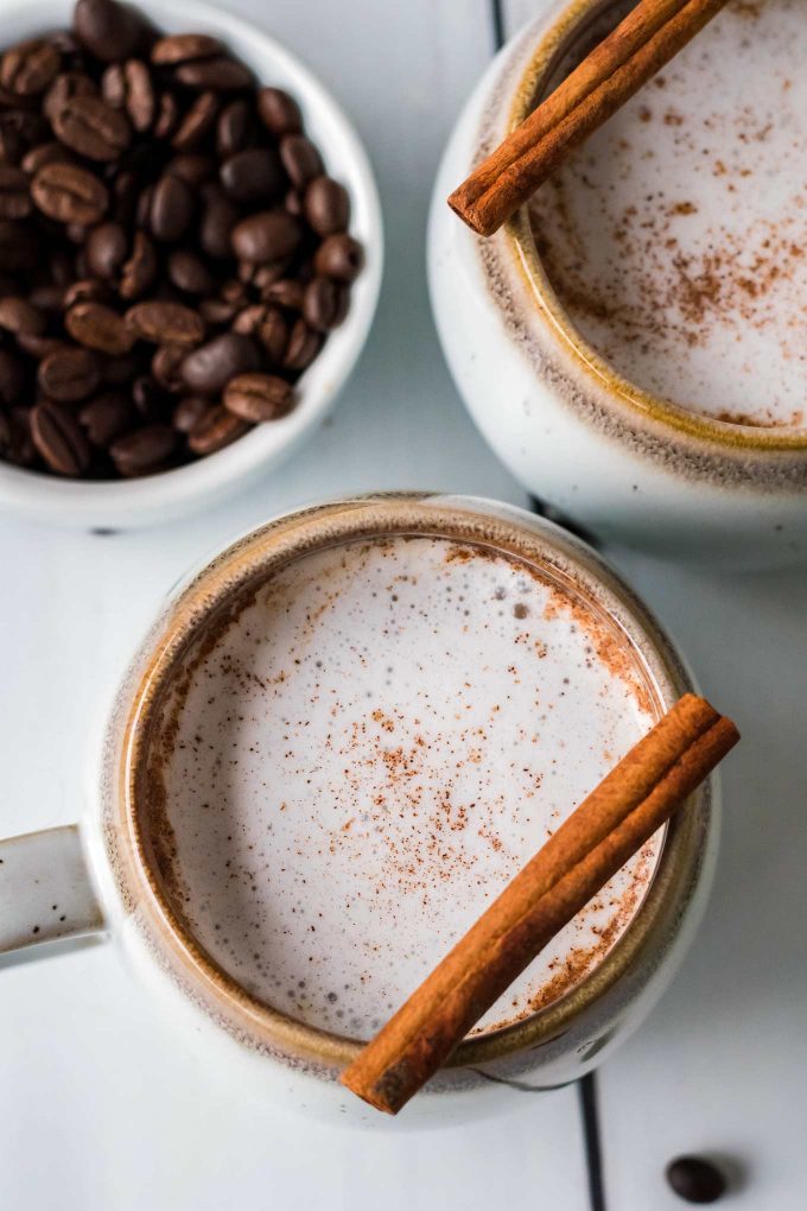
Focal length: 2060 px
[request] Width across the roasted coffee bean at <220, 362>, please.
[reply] about 0.3 inches
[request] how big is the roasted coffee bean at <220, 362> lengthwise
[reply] about 0.5 inches
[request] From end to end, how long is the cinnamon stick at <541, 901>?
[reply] about 2.8 inches
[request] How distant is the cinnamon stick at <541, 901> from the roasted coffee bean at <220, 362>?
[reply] about 4.7 inches
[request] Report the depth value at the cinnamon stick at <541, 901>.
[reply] about 11.2 inches
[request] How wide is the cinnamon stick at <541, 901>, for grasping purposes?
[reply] about 0.4 inches
